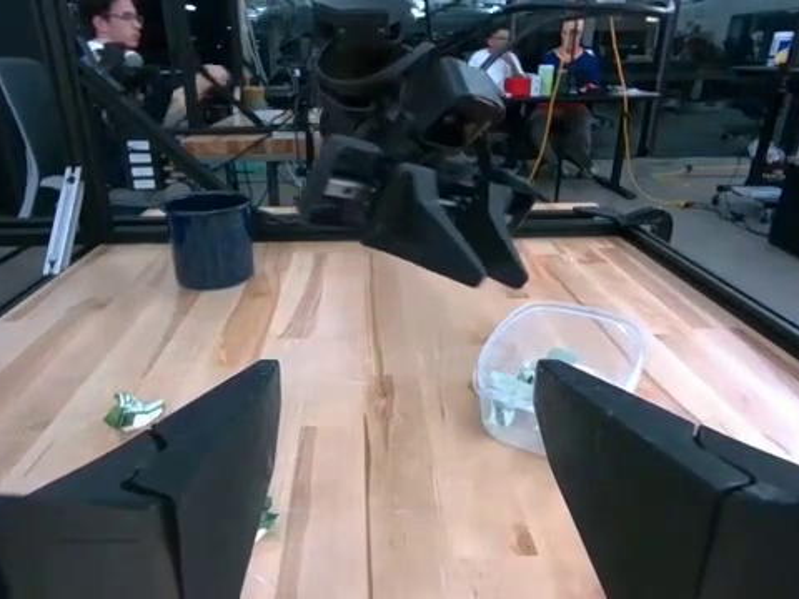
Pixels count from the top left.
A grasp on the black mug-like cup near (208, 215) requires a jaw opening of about 3.3in.
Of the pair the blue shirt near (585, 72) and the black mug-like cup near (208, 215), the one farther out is the blue shirt.
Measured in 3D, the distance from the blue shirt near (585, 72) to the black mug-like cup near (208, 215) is 141.9in.
